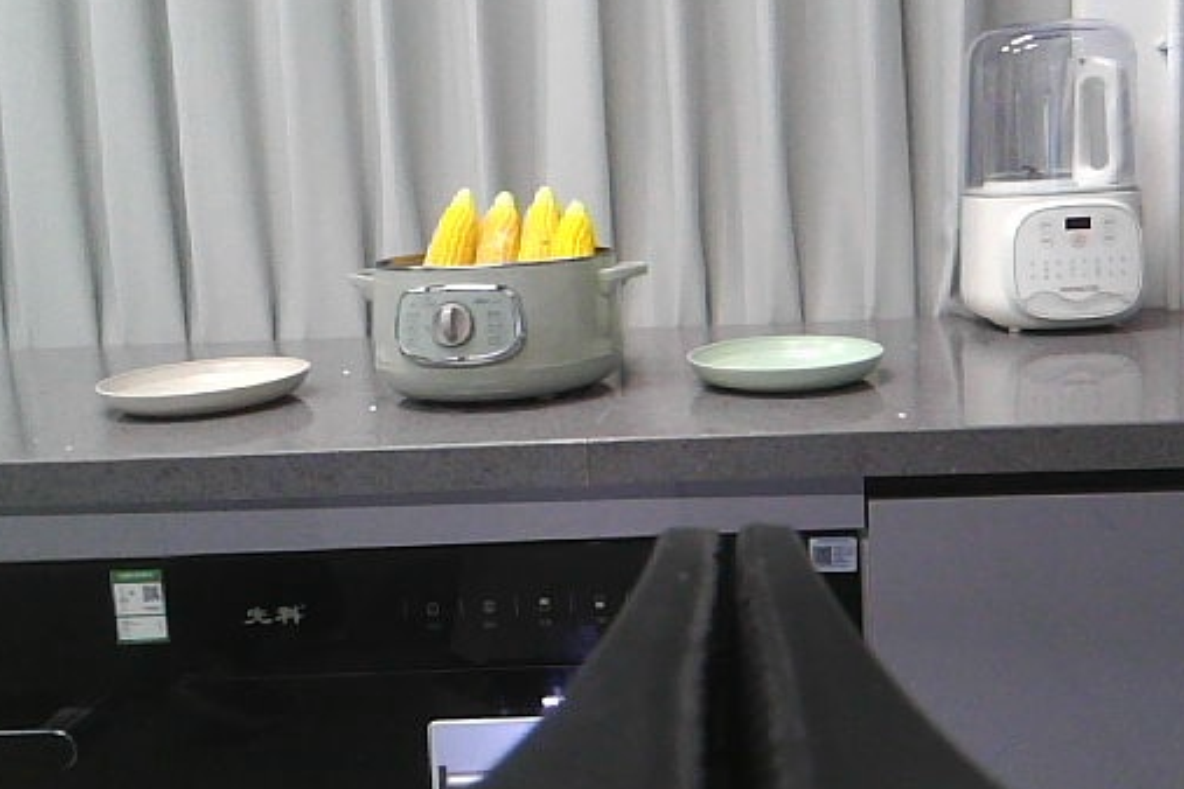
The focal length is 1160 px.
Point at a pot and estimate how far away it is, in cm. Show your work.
Pixel: (514, 330)
Opposite edges: (371, 329), (618, 323)
Size in pixels = sqrt((618 - 371)^2 + (329 - 323)^2) = 247 px
Real size ≈ 23.2 cm
Distance from the camera = focal length * real size / size in pixels = 1160 * 23.2 / 247 = 109.0 cm
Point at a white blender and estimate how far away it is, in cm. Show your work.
Pixel: (1049, 206)
Opposite edges: (1052, 24), (1052, 327)
Size in pixels = 327 - 24 = 303 px
Real size ≈ 35.4 cm
Distance from the camera = focal length * real size / size in pixels = 1160 * 35.4 / 303 = 135.5 cm
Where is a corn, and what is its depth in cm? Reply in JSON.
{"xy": [454, 243], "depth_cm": 120.0}
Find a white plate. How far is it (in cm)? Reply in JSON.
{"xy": [162, 383], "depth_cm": 120.5}
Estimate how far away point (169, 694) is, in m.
1.005
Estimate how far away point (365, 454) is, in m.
0.955
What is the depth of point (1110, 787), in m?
0.998
